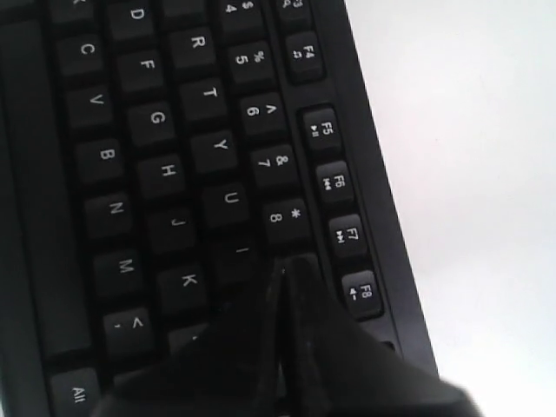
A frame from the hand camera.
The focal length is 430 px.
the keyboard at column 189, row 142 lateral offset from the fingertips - 3.1 centimeters left
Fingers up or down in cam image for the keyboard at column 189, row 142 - up
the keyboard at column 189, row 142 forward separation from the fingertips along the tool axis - 4.1 centimeters
